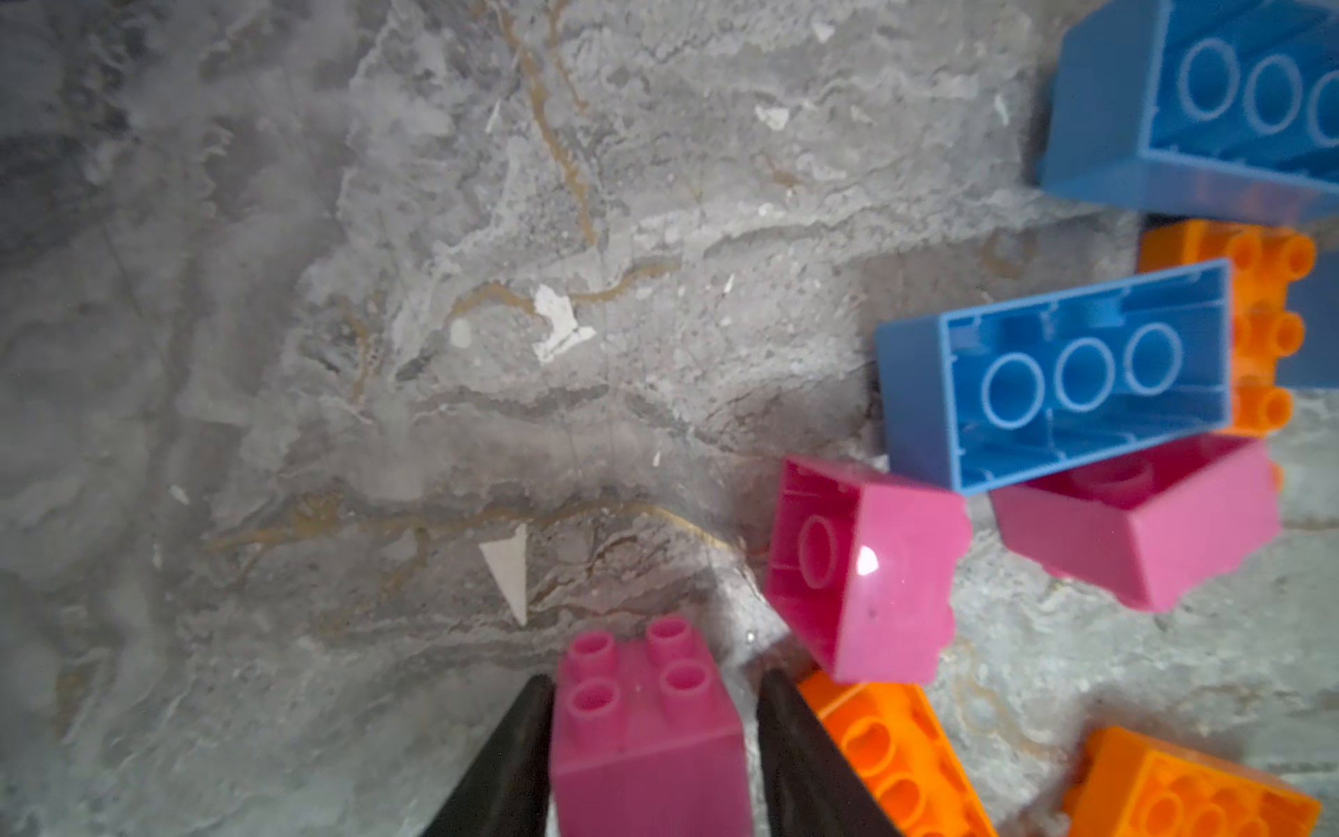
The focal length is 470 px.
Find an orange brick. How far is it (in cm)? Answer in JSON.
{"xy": [881, 722], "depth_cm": 10.5}
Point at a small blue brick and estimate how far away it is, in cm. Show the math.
Location: (1029, 388)
Endpoints: (1045, 294), (1078, 465)
Size in pixels = √((1078 - 1045)² + (465 - 294)²) = 174 px
Physical size ≈ 3.2 cm
Depth = focal length · physical size / size in pixels = 470 · 3.2 / 174 = 8.6 cm
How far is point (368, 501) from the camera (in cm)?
9.3
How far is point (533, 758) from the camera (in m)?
0.08
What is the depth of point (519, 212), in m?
0.09
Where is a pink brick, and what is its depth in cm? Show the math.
Location: (648, 771)
Endpoints: (551, 741), (740, 723)
Size in pixels = √((740 - 551)² + (741 - 723)²) = 190 px
Physical size ≈ 3.0 cm
Depth = focal length · physical size / size in pixels = 470 · 3.0 / 190 = 7.4 cm
